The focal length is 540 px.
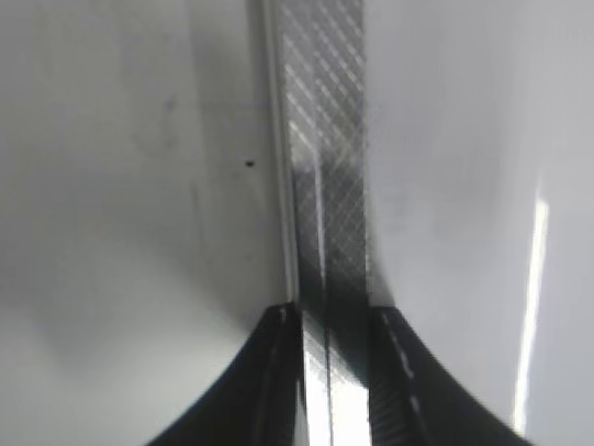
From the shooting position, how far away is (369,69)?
0.111 meters

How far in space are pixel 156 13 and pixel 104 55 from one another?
0.50 inches

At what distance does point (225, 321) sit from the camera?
129 millimetres

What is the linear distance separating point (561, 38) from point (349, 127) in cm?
5.3

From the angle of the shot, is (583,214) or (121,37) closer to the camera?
(121,37)

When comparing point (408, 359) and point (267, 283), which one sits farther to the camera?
point (267, 283)

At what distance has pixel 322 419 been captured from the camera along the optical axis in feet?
0.439

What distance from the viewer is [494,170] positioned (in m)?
0.127

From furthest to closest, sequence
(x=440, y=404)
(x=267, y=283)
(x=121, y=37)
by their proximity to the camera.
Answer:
(x=267, y=283) → (x=121, y=37) → (x=440, y=404)

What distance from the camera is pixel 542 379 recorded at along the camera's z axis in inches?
6.08

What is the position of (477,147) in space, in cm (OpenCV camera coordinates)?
(4.2, -1.7, 12.3)

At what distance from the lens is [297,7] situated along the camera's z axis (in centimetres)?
10.2

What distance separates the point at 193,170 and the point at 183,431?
0.184ft

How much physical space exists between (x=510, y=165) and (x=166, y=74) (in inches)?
3.16

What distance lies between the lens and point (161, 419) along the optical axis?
0.134 metres

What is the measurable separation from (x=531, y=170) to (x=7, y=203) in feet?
0.380

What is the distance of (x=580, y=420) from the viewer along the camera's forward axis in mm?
163

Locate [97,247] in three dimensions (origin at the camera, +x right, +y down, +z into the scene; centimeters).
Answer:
(-4.2, 0.5, 11.7)

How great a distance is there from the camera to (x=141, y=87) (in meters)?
0.107

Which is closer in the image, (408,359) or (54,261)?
(408,359)

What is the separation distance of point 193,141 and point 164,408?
2.58 inches

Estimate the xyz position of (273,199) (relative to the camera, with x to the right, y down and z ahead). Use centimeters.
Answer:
(-0.5, -0.5, 12.0)

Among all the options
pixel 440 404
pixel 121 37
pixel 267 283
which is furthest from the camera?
pixel 267 283
